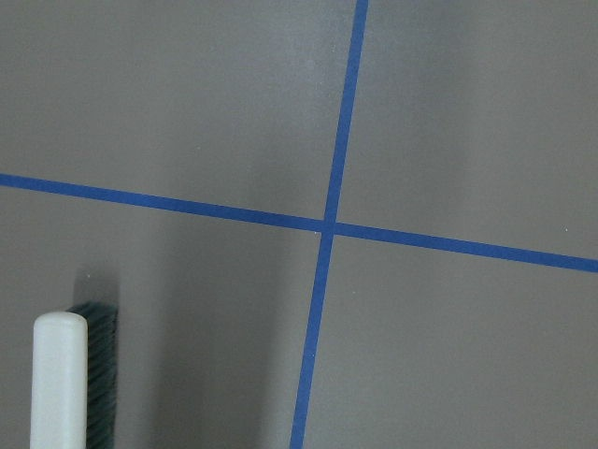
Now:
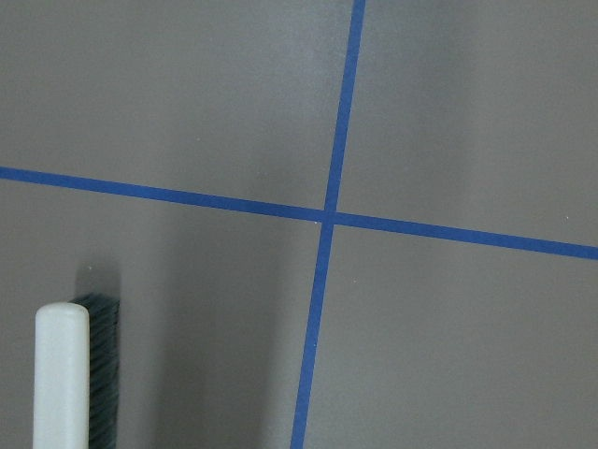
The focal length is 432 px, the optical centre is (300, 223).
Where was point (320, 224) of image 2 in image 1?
[319, 234]
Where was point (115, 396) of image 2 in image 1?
[113, 404]
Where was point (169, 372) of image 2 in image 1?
[167, 381]
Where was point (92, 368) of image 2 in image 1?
[90, 377]
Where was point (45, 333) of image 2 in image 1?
[43, 342]
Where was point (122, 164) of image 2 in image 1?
[122, 172]
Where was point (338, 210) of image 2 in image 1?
[338, 220]
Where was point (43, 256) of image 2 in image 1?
[42, 264]
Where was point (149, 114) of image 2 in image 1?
[150, 122]
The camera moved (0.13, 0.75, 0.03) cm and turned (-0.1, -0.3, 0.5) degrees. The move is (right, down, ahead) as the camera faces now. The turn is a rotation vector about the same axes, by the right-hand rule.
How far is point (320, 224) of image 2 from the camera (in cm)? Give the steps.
In image 1: (319, 234)
Lens distortion: small
With the camera's turn undone = (319, 234) rotated by (0.1, 0.3, -0.5) degrees = (321, 233)
Parallax in y = 233 − 224 = 9 px, too small to triangulate
Depth ≈ 34.7 cm
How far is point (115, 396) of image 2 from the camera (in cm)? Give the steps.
In image 1: (113, 404)
Lens distortion: small
With the camera's turn undone = (113, 404) rotated by (0.1, 0.3, -0.5) degrees = (117, 404)
Parallax in y = 404 − 396 = 8 px, too small to triangulate
Depth ≈ 34.8 cm
